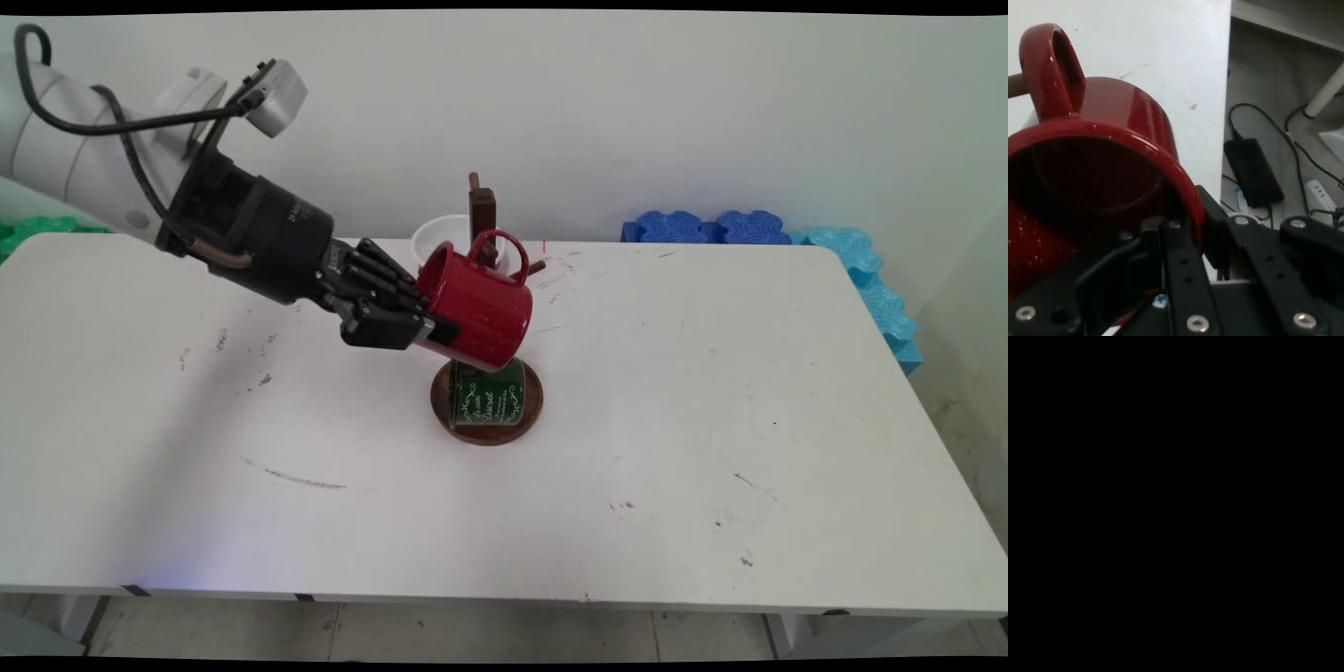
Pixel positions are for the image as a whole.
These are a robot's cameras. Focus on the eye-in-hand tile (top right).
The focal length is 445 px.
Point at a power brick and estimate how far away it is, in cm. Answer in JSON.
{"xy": [1251, 169], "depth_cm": 115.6}
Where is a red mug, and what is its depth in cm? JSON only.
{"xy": [1093, 195], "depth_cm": 23.5}
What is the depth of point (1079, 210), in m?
0.236
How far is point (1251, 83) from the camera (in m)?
1.351
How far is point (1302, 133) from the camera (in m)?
1.292
